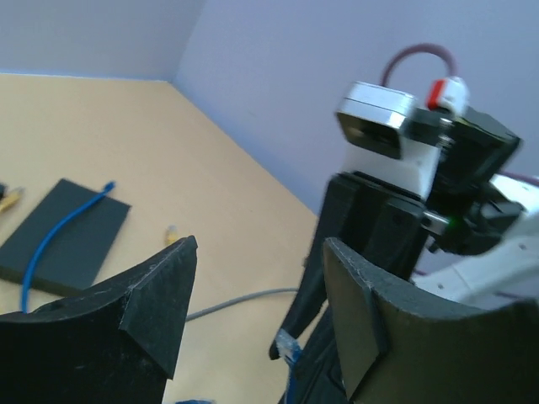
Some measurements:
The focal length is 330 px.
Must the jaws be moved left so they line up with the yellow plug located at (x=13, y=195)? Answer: Yes.
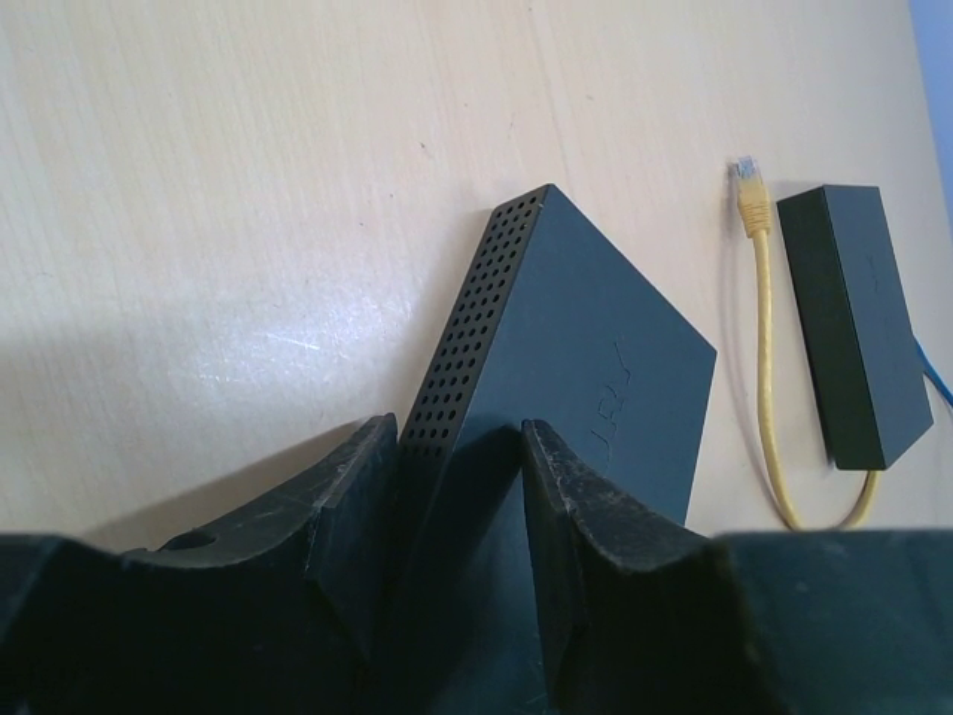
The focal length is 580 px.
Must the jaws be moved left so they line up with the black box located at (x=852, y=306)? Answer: No.
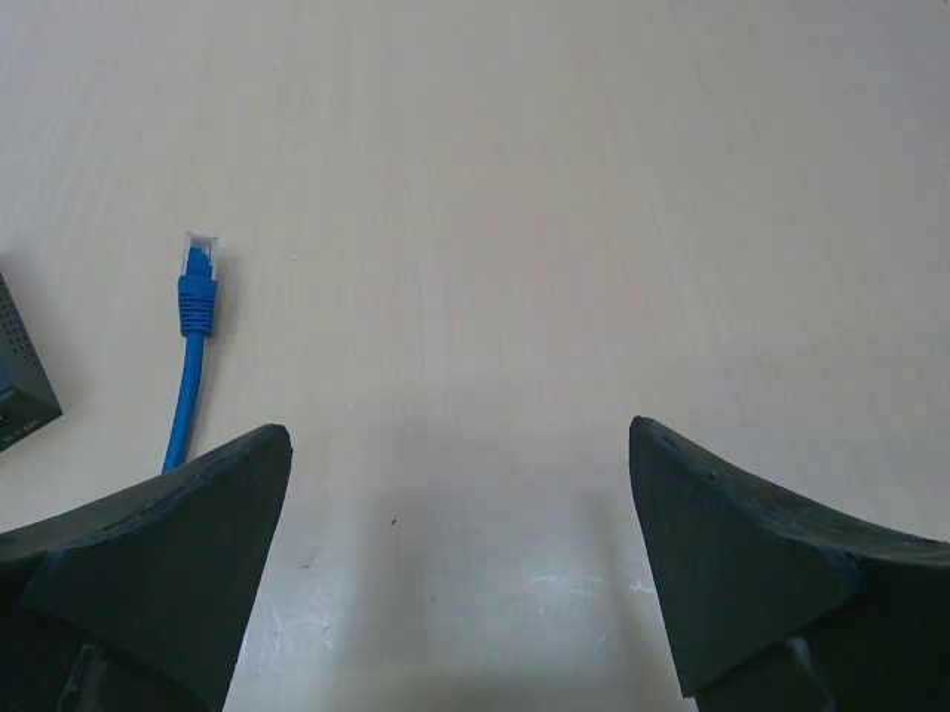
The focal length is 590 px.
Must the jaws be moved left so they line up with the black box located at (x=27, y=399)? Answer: Yes.
